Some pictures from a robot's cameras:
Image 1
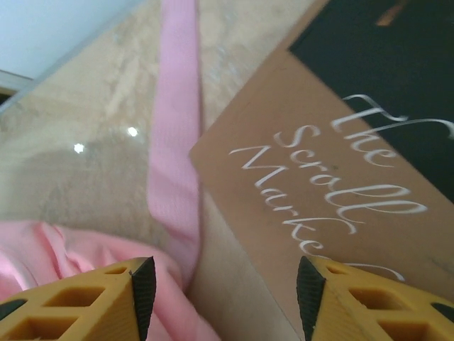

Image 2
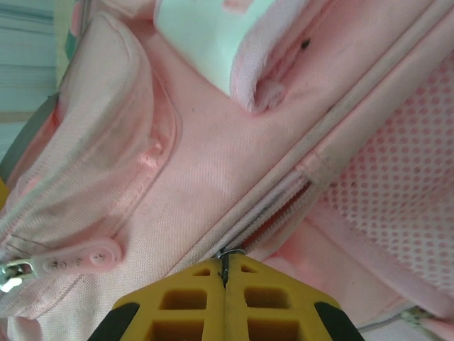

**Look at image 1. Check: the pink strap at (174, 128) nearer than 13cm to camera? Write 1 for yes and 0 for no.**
0

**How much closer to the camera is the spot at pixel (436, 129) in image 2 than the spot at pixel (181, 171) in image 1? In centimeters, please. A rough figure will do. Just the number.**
6

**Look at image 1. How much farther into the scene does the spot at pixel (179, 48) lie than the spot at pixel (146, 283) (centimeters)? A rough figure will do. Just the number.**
8

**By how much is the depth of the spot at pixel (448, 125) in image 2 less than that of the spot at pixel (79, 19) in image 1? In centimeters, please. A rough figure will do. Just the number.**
20

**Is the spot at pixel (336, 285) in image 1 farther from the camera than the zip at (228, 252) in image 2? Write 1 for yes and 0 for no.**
0

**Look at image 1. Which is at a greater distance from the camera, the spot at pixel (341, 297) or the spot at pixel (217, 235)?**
spot at pixel (217, 235)

